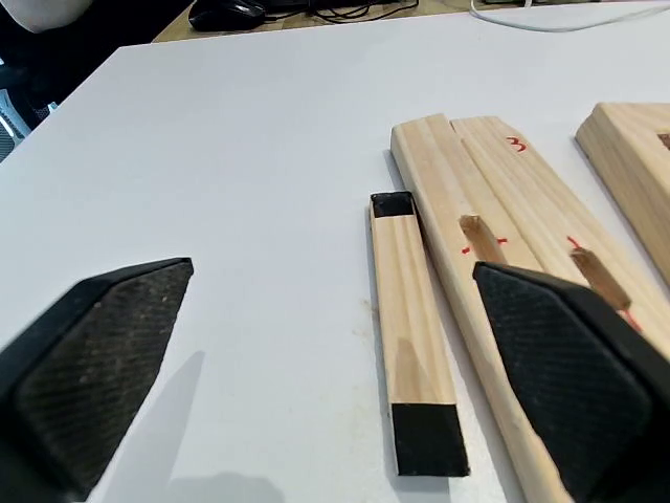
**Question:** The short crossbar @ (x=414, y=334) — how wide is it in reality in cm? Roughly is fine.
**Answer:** 3 cm

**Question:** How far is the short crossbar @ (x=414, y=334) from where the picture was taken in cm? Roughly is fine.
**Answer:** 14 cm

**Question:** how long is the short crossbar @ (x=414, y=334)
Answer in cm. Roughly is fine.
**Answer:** 14 cm

